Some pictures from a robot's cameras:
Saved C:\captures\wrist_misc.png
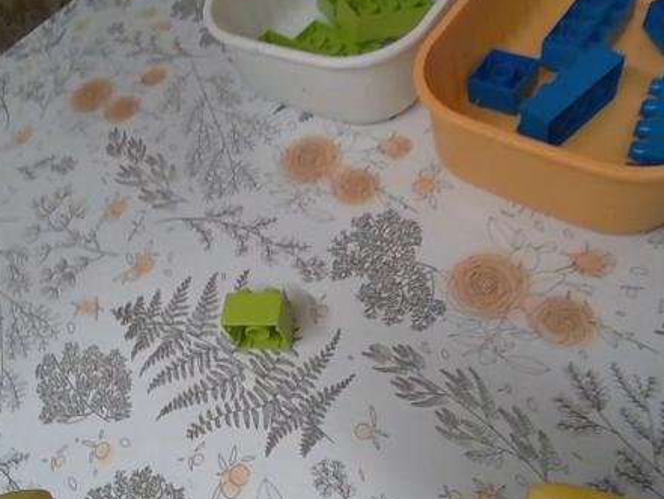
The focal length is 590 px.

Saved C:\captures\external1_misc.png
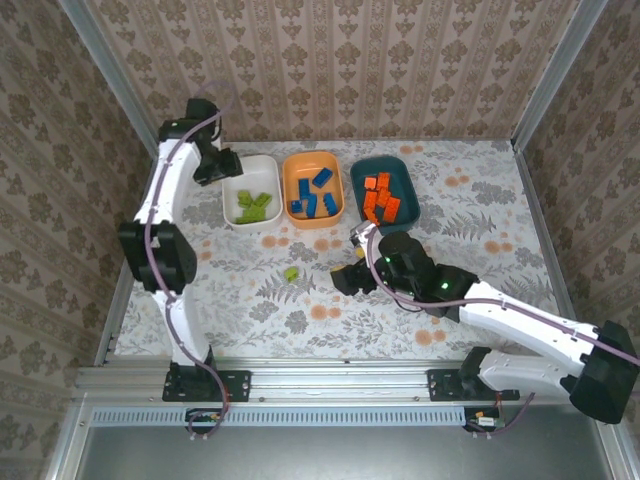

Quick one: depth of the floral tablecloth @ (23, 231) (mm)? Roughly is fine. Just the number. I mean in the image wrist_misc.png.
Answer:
412
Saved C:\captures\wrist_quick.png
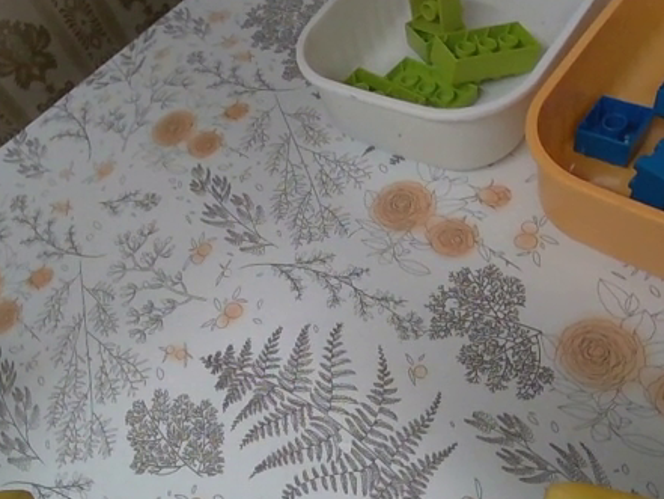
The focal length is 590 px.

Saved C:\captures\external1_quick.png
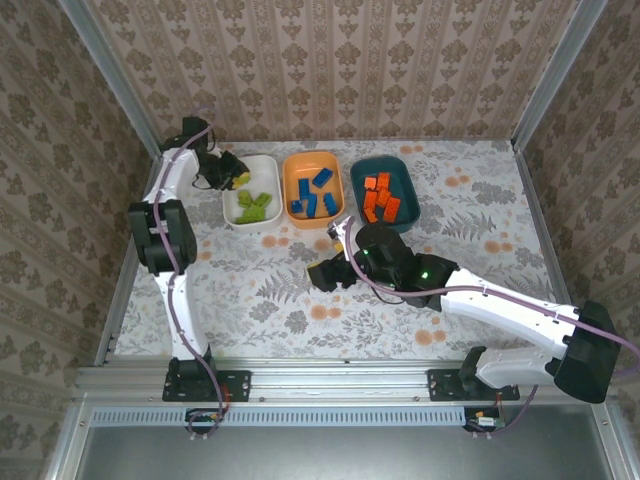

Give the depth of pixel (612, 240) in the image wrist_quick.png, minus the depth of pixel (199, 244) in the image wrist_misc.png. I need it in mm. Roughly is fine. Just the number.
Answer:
-60
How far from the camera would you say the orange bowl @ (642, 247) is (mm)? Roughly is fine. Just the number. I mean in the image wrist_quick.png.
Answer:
302
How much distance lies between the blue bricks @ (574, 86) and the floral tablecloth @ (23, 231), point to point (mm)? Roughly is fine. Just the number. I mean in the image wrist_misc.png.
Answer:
374
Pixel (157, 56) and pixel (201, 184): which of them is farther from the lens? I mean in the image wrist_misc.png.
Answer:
pixel (157, 56)
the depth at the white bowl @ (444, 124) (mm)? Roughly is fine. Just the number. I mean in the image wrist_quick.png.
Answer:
349
